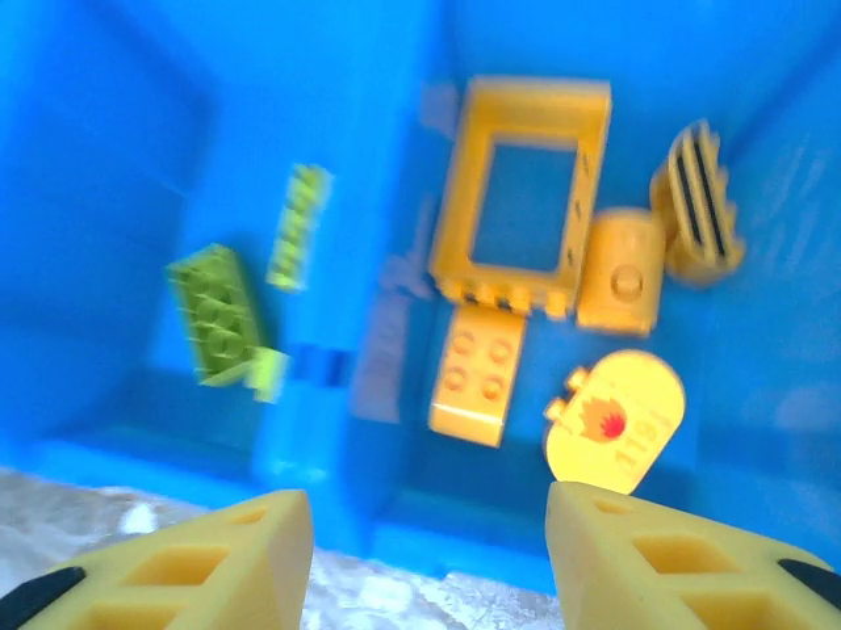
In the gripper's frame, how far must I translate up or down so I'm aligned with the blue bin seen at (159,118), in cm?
5.2 centimetres up
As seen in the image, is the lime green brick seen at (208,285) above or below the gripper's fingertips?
above
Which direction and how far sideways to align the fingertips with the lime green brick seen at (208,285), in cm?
10.7 centimetres to the left
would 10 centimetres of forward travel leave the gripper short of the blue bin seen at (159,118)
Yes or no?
yes
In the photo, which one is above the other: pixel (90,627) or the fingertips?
the fingertips
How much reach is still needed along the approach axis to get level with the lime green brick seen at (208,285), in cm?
about 16.9 centimetres
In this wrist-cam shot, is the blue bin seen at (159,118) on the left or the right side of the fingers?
left
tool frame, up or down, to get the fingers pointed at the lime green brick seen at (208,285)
down
